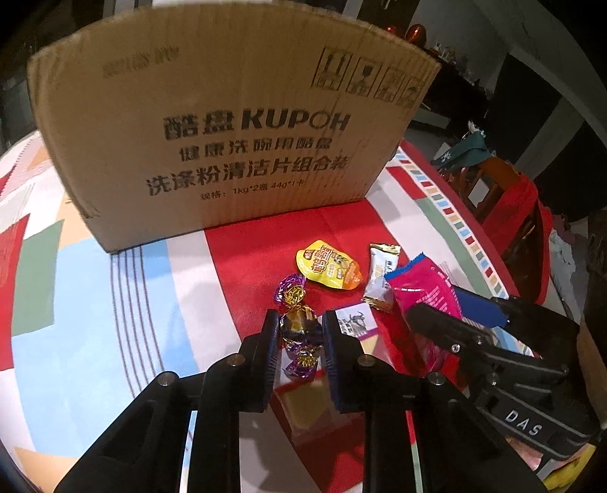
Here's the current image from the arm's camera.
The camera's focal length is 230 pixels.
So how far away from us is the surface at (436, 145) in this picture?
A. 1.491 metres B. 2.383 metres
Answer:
B
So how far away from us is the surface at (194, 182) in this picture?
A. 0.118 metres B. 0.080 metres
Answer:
A
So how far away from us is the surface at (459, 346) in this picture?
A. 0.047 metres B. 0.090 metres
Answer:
B
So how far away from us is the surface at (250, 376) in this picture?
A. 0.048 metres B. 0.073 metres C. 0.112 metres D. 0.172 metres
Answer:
B
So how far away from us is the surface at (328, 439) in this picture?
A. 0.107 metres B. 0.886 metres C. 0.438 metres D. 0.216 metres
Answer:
A
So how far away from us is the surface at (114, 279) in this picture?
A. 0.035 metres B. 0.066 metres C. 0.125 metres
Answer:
C
